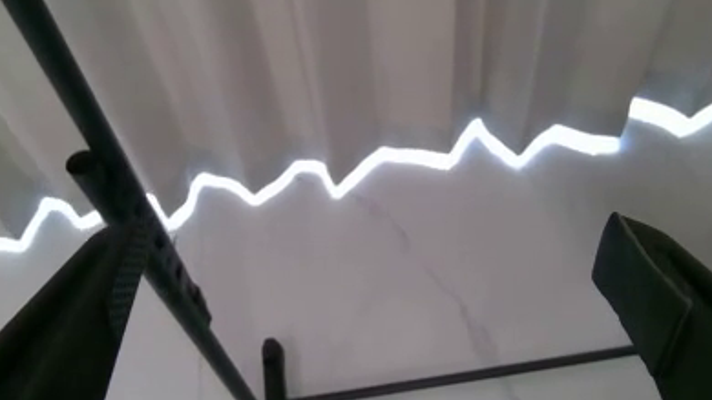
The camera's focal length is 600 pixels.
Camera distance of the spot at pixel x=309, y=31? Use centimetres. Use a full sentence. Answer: The z-distance from the camera to the spot at pixel x=309, y=31 is 102.6 cm.
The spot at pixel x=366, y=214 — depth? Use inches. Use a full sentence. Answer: The depth of the spot at pixel x=366, y=214 is 49.8 in.
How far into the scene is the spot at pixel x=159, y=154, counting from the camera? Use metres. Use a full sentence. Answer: The spot at pixel x=159, y=154 sits 1.183 m from the camera.
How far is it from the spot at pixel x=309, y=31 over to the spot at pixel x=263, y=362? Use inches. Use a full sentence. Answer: The distance of the spot at pixel x=309, y=31 from the spot at pixel x=263, y=362 is about 23.1 in.
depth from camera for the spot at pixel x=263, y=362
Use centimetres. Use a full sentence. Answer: The camera sees the spot at pixel x=263, y=362 at a depth of 105.7 cm.
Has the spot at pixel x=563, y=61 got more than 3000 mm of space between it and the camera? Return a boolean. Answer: False
